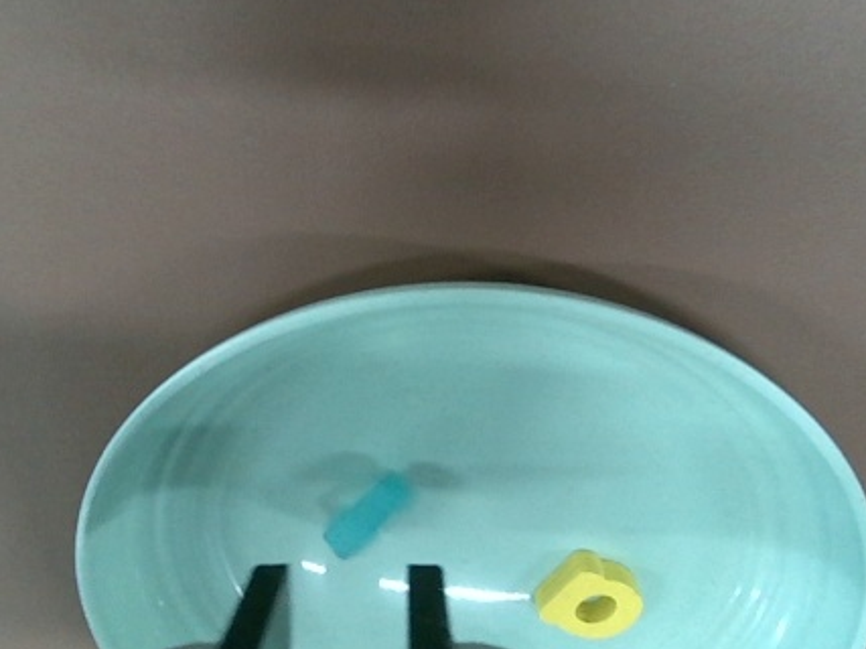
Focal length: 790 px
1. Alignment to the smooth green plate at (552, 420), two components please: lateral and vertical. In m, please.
0.049m to the right, 0.034m up
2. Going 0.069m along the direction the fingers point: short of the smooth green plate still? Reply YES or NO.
NO
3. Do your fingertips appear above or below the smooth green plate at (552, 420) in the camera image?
below
